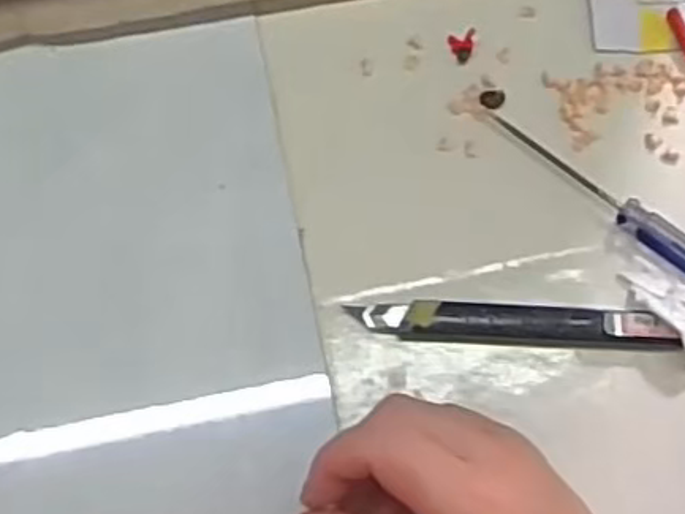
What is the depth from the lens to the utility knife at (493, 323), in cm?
41.2
